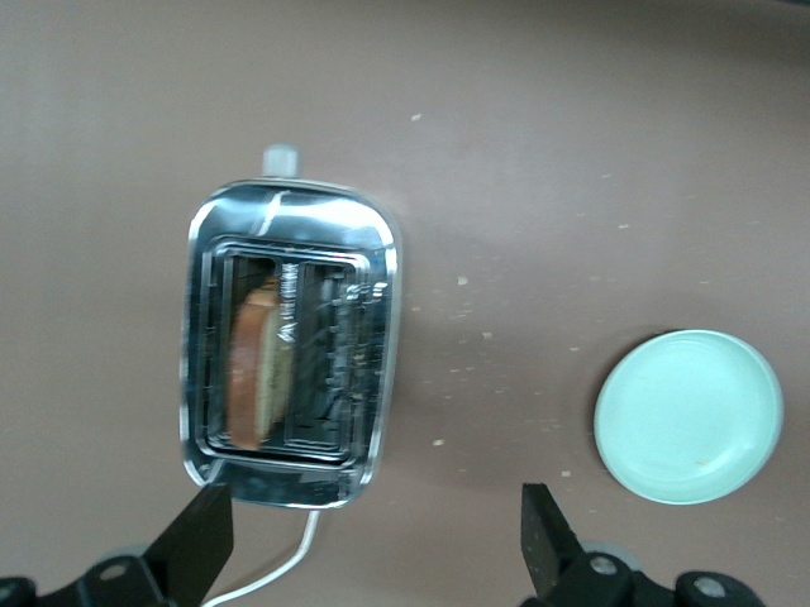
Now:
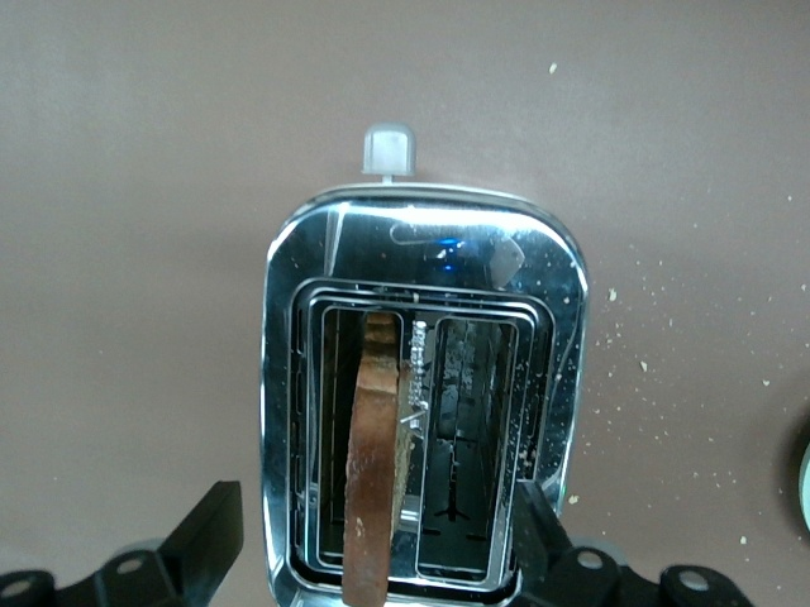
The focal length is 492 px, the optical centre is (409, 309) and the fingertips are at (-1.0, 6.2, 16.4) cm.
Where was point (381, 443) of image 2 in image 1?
[253, 327]
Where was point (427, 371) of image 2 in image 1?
[295, 296]
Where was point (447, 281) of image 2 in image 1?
[307, 238]
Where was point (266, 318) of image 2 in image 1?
[190, 260]
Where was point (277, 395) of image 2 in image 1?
[195, 312]
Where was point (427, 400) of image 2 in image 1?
[296, 318]
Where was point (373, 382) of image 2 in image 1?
[256, 300]
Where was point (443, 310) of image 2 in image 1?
[306, 257]
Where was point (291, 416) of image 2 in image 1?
[204, 329]
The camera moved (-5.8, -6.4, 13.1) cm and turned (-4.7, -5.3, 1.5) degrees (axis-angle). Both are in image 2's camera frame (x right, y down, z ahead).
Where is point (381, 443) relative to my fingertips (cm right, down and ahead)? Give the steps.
Match in image 1: (253, 327)
Lens distortion: small
Without the rotation = (253, 327) rotated by (4.7, 5.3, -1.5) degrees = (302, 290)
Disparity in y = 290 − 443 = -153 px
Pixels from centre = 290 − 309 = -19 px
Depth = (focal length × move down − pixels from centre × move ahead) / disparity = (492 × (-6.4) − (-19) × 13.1) / (-153) = (-3148.8 − (-248.9)) / (-153) = -2899.9 / (-153) = 19.0 cm
Right of the camera = (x − centre x) × depth / focal length = (381 − 409) × 19.0 / 492 = -1.1 cm
Down from the camera = (y − centre y) × depth / focal length = (443 − 309) × 19.0 / 492 = 5.2 cm
From the fingertips = (right, down, depth) − fingertips = (-1.1, 5.2, 19.0) − (-1.0, 6.2, 16.4) = (-0.1, -1.0, 2.6) cm
If I closed now, would that point be between the fingertips? no
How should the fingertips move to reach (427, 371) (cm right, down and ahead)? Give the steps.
Match in image 1: (295, 296)
Lens distortion: small
Without the rotation = (295, 296) rotated by (4.7, 5.3, -1.5) degrees = (341, 258)
Disparity in y = 258 − 371 = -113 px
Pixels from centre = 258 − 309 = -51 px
Depth = (focal length × move down − pixels from centre × move ahead) / disparity = (492 × (-6.4) − (-51) × 13.1) / (-113) = (-3148.8 − (-668.1)) / (-113) = -2480.7 / (-113) = 22.0 cm
Right of the camera = (x − centre x) × depth / focal length = (427 − 409) × 22.0 / 492 = 0.8 cm
Down from the camera = (y − centre y) × depth / focal length = (371 − 309) × 22.0 / 492 = 2.8 cm
From the fingertips = (right, down, depth) − fingertips = (0.8, 2.8, 22.0) − (-1.0, 6.2, 16.4) = (1.8, -3.4, 5.6) cm
If I closed now, would that point be between the fingertips? no
